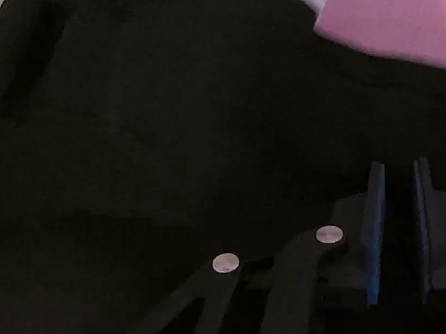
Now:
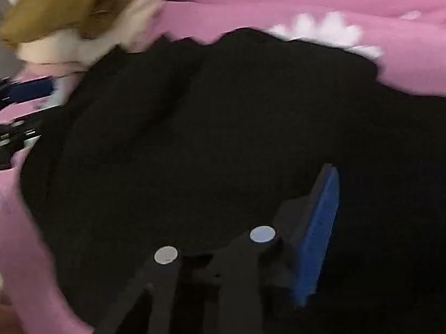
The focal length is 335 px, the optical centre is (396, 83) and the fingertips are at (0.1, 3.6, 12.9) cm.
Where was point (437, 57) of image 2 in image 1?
out of view
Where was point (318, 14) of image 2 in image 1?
out of view
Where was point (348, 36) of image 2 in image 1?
out of view
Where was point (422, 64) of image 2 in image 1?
[386, 5]
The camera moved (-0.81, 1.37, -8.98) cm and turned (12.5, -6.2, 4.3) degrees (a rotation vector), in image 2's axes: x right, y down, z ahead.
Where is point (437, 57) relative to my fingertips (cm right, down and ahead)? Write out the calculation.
Same point in image 1: out of view, so can't triangulate
Estimated depth: about 26.5 cm
Right of the camera = (x - centre x) * depth / focal length = (437 - 396) * 26.5 / 335 = 3.2 cm
Down from the camera = (y - centre y) * depth / focal length = (57 - 83) * 26.5 / 335 = -2.1 cm
Offset = (right, down, depth) - fingertips = (3.2, -2.1, 26.5) - (0.1, 3.6, 12.9) = (3.1, -5.7, 13.6) cm
Between the fingers? no
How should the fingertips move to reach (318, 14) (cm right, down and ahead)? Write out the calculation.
Same point in image 1: out of view, so can't triangulate
Estimated depth: about 32.0 cm
Right of the camera: about -7.7 cm
Down from the camera: about -6.8 cm
Offset = (right, down, depth) - fingertips = (-7.7, -6.8, 32.0) - (0.1, 3.6, 12.9) = (-7.8, -10.4, 19.1) cm
Between the fingers? no
